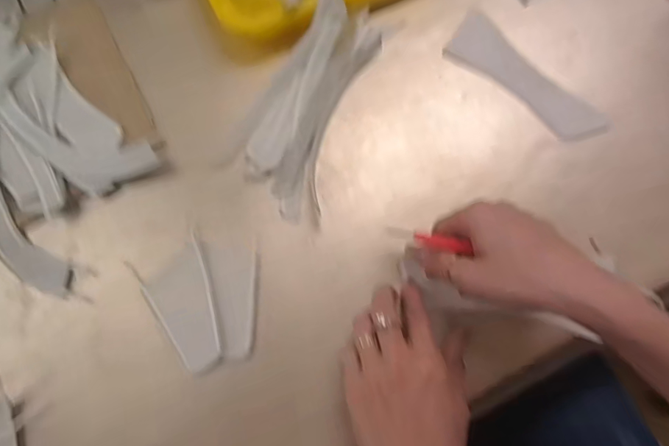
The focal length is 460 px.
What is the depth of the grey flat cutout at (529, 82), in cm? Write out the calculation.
Edge pixels: (458, 26), (605, 130)
True span ≈ 17.0 cm
Span in the image = √((605 - 458)² + (130 - 26)²) = 180 px
Distance from the camera = focal length × true span / span in the image = 460 × 17.0 / 180 = 43.4 cm
